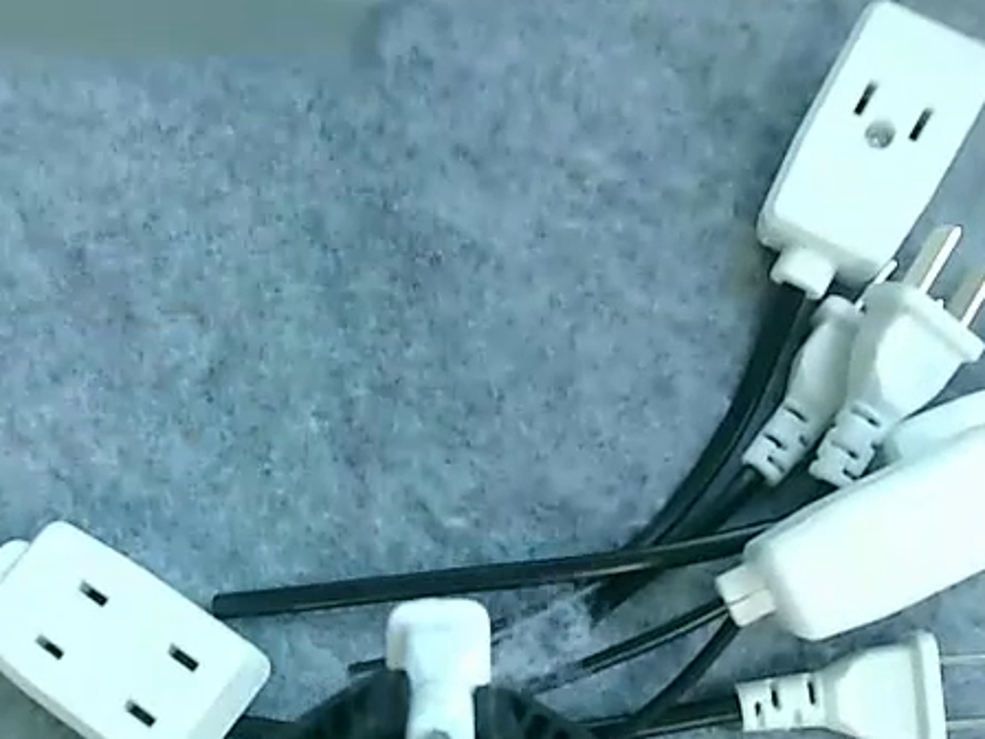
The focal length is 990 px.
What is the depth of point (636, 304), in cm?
21.0
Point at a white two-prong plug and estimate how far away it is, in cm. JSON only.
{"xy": [878, 698], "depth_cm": 19.1}
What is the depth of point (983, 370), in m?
0.210
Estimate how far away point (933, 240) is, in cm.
19.0
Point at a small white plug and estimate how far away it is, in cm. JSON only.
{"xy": [913, 342], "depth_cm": 18.5}
